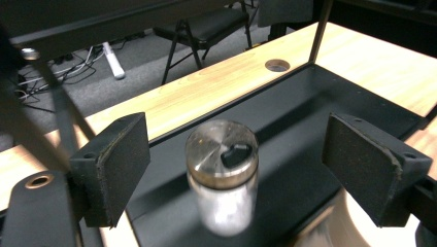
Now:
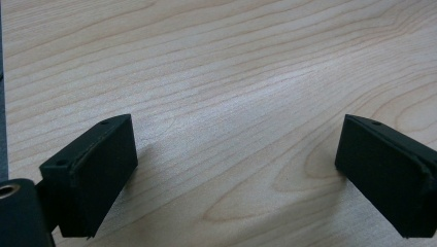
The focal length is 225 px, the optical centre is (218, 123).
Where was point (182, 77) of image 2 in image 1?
out of view
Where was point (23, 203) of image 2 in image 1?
on the gripper
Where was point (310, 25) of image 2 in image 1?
out of view
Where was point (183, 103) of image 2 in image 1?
out of view
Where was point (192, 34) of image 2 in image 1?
out of view
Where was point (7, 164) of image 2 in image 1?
out of view
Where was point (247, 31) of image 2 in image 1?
out of view
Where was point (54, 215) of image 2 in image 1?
on the gripper
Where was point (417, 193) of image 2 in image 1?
on the gripper
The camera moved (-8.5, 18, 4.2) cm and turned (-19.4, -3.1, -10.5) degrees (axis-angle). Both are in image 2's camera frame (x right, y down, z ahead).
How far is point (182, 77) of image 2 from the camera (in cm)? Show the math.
In image 1: out of view, so can't triangulate
Estimated depth ~ 15.2 cm
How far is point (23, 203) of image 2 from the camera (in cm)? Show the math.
In image 1: it moves with the camera, so can't triangulate
Estimated depth ~ 5.2 cm
